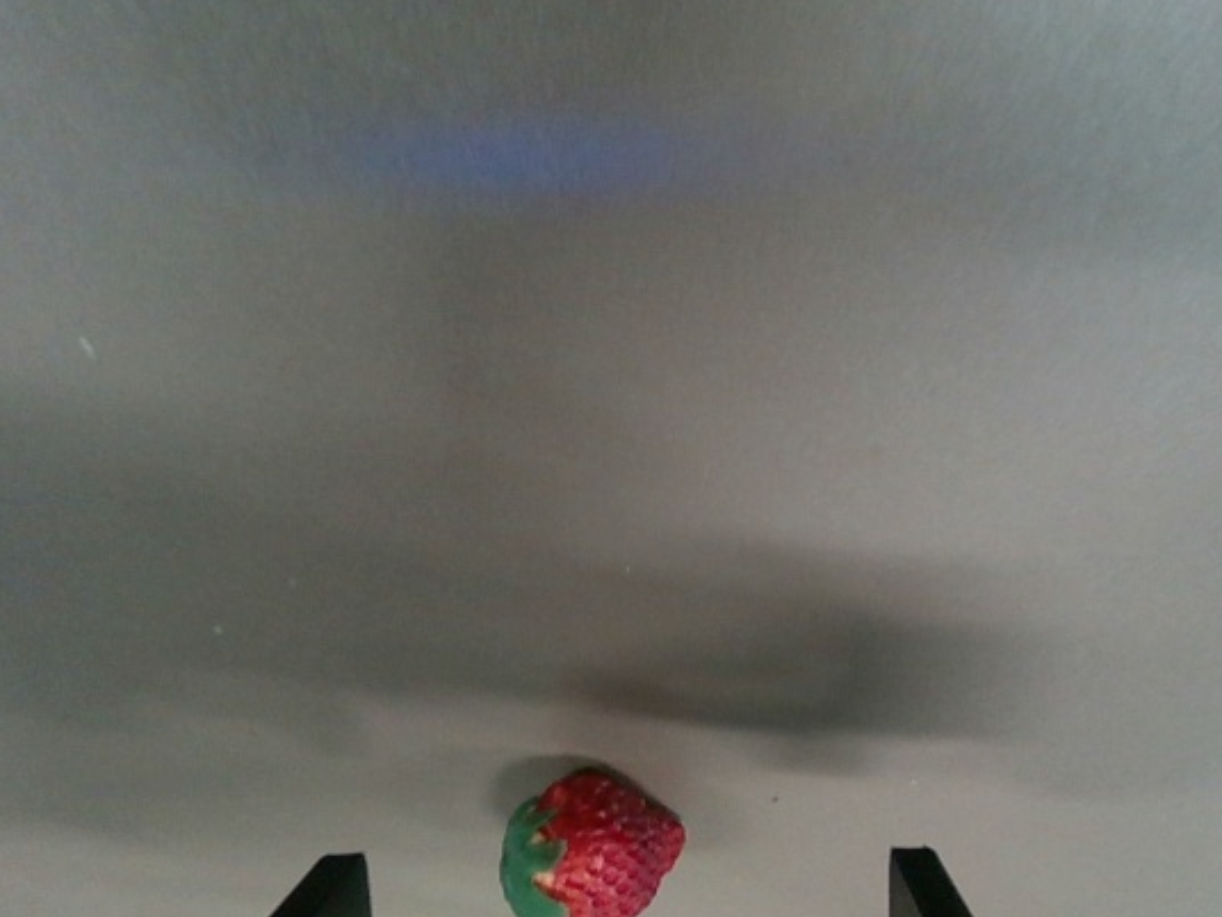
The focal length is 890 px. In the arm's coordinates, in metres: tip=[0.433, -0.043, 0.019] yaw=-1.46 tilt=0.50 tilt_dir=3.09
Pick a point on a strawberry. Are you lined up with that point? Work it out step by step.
Strawberry: pixel (589, 849)
Going straight down, the gripper lands at: (647, 757)
Offset right in the picture ~ -0.010 m
Offset up in the picture ~ -0.009 m
Picture right, in the arm's axes = (cos(yaw), sin(yaw)) = (cos(-1.46), sin(-1.46)) = (0.111, -0.994)
Picture up, in the arm's axes = (-sin(yaw), cos(yaw)) = (0.994, 0.111)
Move = offset right * picture right + offset up * picture up = -0.010 * (0.111, -0.994) + (-0.009) * (0.994, 0.111) = (-0.010, 0.009) m
Goal = tip + move = (0.433, -0.043) + (-0.010, 0.009) = (0.423, -0.034) m
Distance to move = sqrt((-0.010)**2 + 0.009**2) = 0.013 m
Lined up (within 0.02 m)? 0.013 < 0.02, so yes
